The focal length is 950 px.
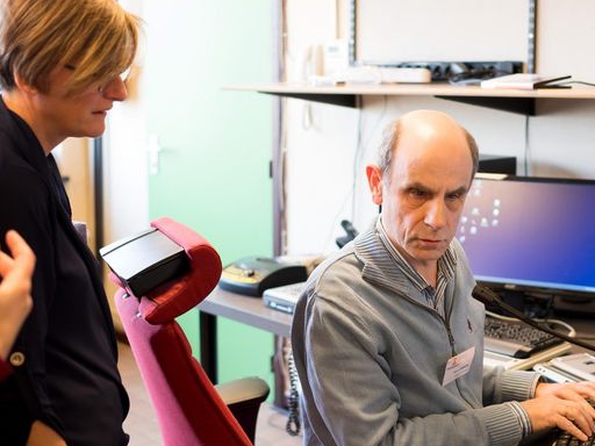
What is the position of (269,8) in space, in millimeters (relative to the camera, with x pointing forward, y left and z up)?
(3624, 106, 809)

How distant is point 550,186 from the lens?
8.12 feet

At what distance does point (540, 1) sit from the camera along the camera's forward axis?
2723mm

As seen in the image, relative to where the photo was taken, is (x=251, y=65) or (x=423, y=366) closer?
(x=423, y=366)

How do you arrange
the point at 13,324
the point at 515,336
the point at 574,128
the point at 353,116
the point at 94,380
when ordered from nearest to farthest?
1. the point at 13,324
2. the point at 94,380
3. the point at 515,336
4. the point at 574,128
5. the point at 353,116

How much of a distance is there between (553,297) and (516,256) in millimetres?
149

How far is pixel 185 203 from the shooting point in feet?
14.0

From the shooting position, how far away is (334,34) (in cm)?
334

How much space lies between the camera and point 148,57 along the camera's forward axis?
14.6 feet

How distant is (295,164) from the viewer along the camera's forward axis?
11.9 feet

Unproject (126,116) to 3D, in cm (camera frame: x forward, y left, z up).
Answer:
(461, 82, 51)

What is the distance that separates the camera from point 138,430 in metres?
3.69

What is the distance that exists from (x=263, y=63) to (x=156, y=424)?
146 centimetres

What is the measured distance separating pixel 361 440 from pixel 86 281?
0.48 meters

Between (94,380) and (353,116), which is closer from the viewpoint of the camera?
(94,380)

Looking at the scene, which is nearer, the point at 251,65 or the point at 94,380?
the point at 94,380

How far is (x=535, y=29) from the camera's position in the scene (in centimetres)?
274

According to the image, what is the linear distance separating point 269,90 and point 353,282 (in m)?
1.64

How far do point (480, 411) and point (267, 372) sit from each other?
2385 mm

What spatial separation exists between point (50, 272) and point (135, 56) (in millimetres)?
371

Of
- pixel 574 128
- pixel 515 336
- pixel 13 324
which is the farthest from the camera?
pixel 574 128

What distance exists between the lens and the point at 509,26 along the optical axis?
2.81 metres

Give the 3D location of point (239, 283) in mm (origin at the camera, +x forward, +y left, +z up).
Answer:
(2789, 168, -179)
